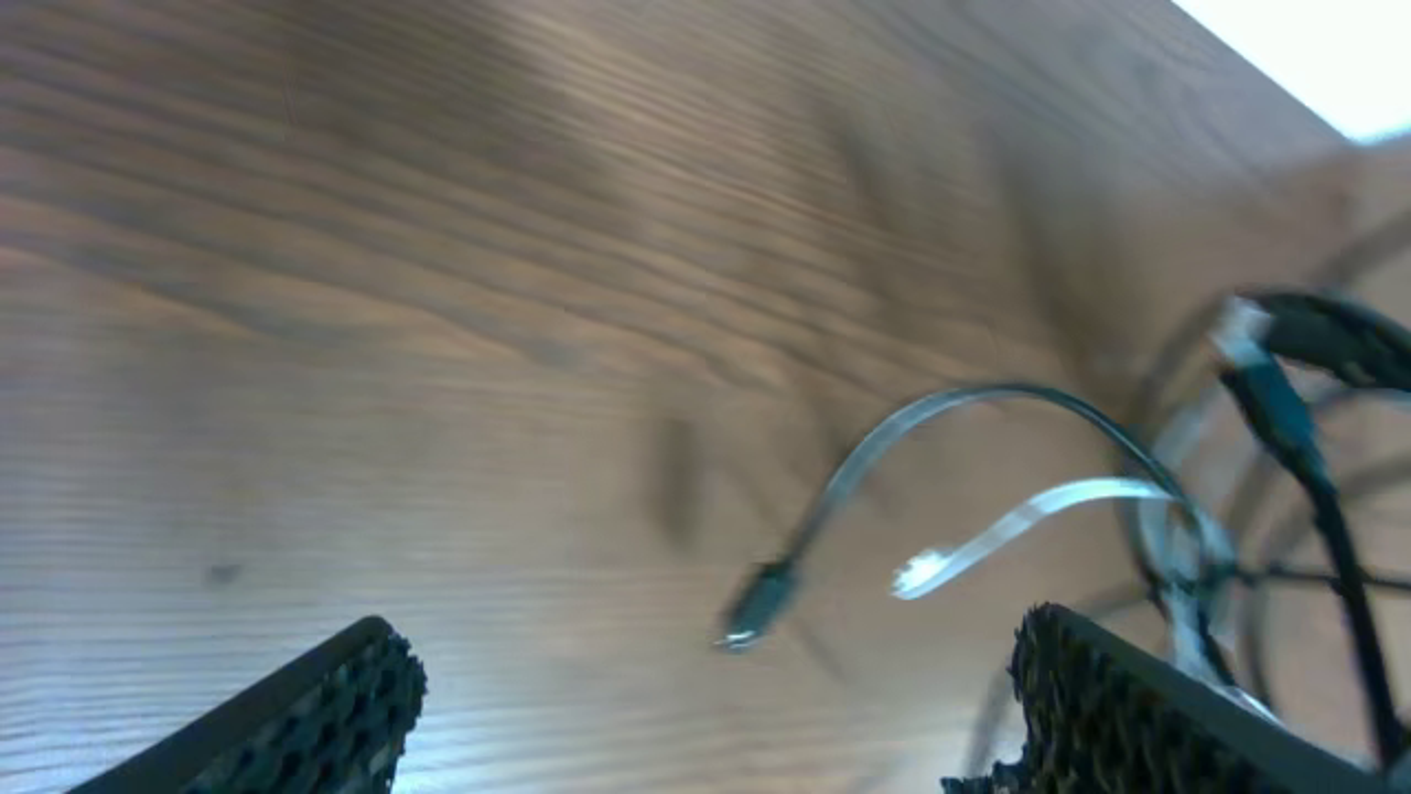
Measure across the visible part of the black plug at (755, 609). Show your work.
Real size ≈ 4.8 cm
Edges: (728, 648), (790, 560)
Size in the image = √((790 - 728)² + (648 - 560)²) = 108 px
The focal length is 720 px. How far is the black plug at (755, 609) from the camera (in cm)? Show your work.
Depth = focal length · real size / size in the image = 720 · 4.8 / 108 = 32.0 cm
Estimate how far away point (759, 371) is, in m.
0.324
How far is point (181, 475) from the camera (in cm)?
20.6
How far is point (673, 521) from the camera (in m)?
0.296
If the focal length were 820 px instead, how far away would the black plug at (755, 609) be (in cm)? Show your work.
Depth = focal length · real size / size in the image = 820 · 4.8 / 108 = 36.4 cm
